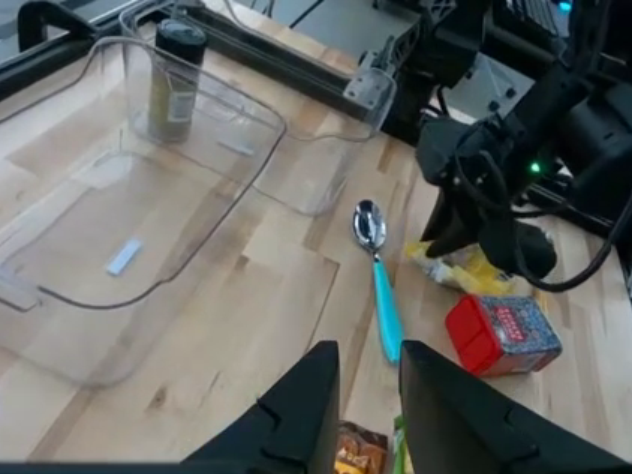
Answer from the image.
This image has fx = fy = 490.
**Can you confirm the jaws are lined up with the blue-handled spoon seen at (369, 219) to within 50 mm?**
No.

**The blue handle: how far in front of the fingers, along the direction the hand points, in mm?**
288 mm.

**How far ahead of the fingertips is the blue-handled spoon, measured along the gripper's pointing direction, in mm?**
406 mm.

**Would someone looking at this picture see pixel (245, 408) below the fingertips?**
Yes.

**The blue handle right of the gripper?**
Yes.

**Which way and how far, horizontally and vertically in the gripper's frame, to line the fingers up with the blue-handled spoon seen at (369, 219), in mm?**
Right by 32 mm, down by 66 mm.

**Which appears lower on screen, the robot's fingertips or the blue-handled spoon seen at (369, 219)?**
The robot's fingertips.

